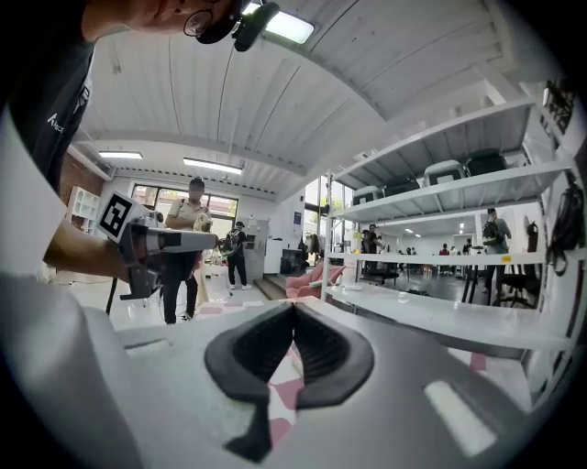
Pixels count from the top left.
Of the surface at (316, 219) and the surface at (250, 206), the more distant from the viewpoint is the surface at (316, 219).
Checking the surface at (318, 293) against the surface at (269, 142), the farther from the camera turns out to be the surface at (269, 142).
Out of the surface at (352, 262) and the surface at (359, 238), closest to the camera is the surface at (359, 238).
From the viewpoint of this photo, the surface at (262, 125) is 1.9 meters away.
